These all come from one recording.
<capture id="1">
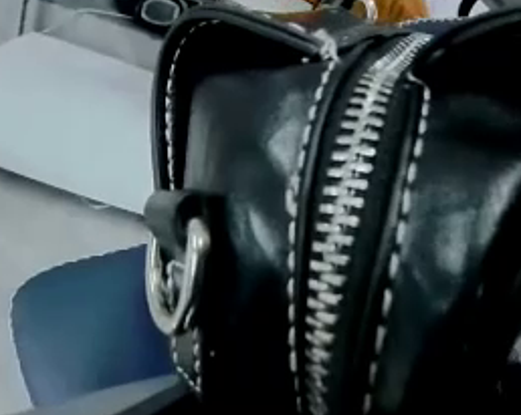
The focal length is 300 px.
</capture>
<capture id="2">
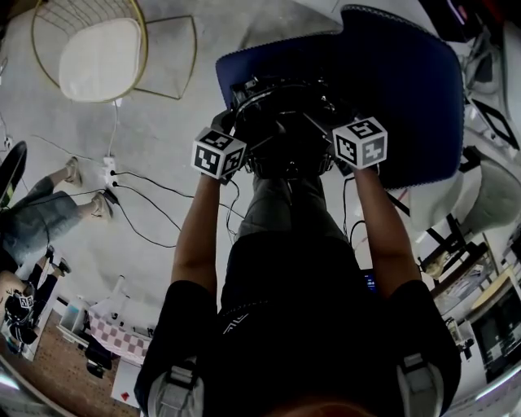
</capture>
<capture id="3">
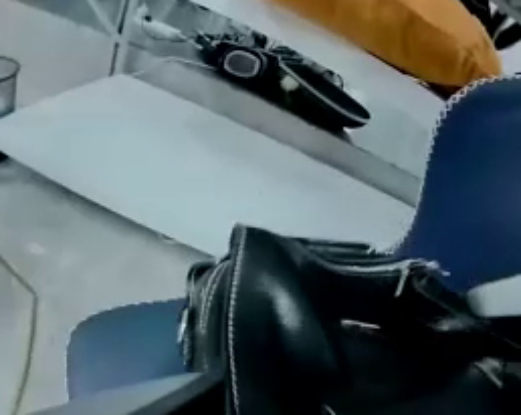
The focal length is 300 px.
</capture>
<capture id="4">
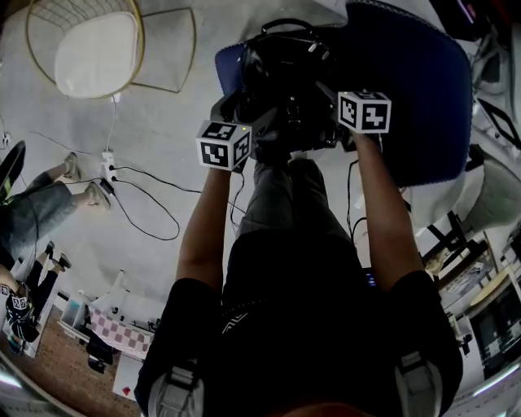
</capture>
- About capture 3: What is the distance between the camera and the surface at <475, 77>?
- 13.4 inches
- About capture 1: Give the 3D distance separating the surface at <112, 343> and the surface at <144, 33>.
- 46.1 inches
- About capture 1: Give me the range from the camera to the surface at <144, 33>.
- 42.6 inches
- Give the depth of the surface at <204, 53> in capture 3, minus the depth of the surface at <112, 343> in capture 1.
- 43.6 inches
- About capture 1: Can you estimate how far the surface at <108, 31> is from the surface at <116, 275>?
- 44.9 inches
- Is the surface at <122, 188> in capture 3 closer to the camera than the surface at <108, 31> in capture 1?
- yes
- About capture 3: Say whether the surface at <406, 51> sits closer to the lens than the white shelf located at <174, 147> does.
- yes
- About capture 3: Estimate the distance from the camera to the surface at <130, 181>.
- 31.9 inches
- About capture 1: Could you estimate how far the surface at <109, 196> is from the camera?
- 27.7 inches
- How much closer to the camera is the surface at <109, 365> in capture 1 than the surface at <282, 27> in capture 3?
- 8.2 inches
